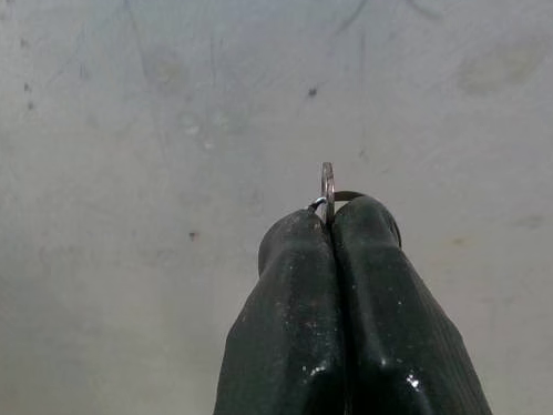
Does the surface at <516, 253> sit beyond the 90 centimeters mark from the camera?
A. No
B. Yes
A
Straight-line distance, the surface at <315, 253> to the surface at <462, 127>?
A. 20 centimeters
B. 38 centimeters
B
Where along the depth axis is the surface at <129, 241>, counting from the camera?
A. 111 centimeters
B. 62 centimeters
B
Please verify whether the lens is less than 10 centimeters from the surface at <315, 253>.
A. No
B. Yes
B
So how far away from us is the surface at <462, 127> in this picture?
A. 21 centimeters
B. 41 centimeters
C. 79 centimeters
B
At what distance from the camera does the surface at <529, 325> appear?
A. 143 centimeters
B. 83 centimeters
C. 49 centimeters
C
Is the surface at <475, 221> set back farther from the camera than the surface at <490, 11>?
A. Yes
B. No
A
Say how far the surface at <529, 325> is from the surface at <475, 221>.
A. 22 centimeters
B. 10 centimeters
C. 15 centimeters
C
